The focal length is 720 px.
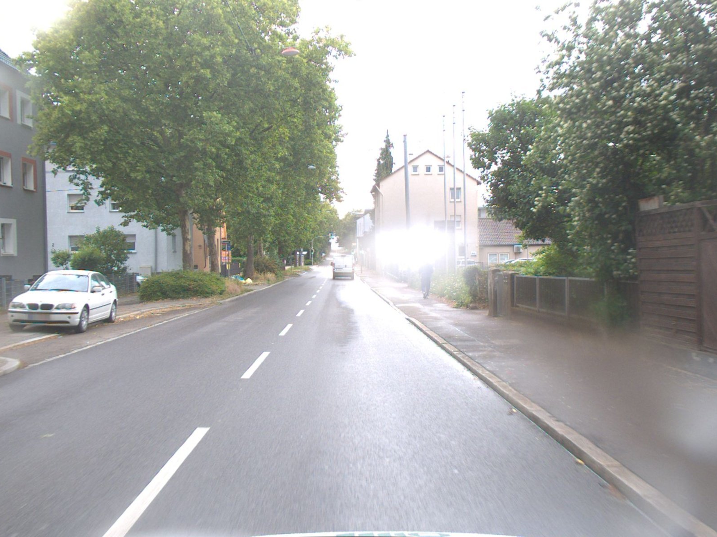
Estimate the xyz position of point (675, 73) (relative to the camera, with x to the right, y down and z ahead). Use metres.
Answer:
(4.42, -2.60, 10.10)

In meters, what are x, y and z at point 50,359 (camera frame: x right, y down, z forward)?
(-4.96, 1.39, 11.63)

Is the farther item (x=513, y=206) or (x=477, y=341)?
(x=513, y=206)

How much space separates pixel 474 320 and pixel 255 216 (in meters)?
30.7

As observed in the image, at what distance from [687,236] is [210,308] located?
718 inches

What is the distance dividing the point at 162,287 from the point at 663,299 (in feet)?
73.2

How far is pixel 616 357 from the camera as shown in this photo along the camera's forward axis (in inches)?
418

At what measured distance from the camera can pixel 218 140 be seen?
26.3 metres

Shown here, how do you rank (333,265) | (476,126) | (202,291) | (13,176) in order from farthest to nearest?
(333,265) → (13,176) → (202,291) → (476,126)

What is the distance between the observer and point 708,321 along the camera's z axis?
8.97 meters

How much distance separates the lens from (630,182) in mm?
11004

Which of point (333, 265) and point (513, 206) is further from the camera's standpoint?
point (333, 265)

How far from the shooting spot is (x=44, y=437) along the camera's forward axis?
639cm

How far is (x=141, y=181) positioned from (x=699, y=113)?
26977 millimetres

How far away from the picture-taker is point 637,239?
10.8 metres

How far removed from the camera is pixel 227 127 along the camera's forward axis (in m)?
26.3

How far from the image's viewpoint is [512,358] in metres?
11.2

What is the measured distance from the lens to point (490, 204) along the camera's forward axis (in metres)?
16.5

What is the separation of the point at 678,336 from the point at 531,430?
411cm

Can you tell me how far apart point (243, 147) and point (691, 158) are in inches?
903

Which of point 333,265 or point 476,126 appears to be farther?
point 333,265

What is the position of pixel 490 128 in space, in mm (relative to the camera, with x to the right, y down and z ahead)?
(2808, -2844, 15390)

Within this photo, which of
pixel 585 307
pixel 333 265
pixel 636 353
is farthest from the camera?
pixel 333 265
